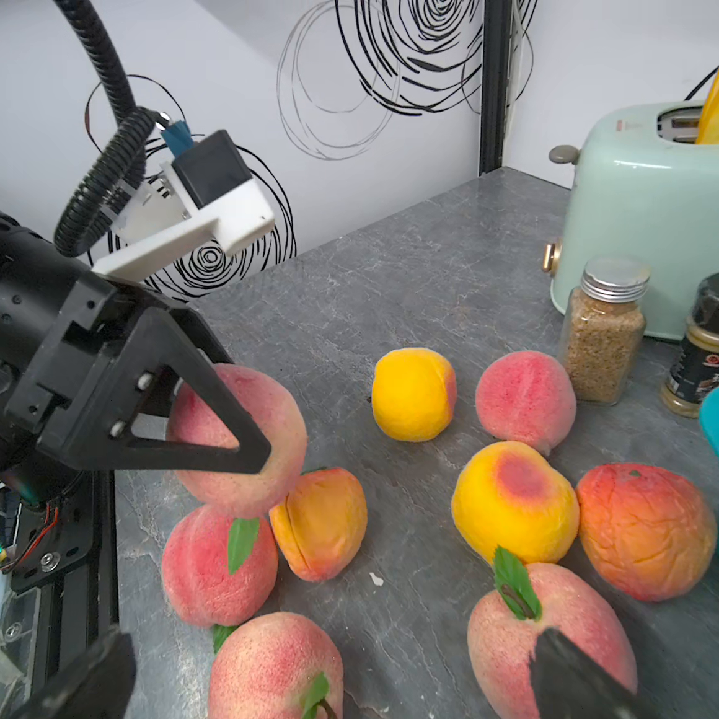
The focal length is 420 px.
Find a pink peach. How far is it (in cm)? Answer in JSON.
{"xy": [524, 385], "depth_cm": 30.8}
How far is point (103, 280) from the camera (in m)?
0.168
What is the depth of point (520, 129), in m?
0.724
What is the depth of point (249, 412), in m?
0.203
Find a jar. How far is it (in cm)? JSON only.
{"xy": [602, 318], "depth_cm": 31.5}
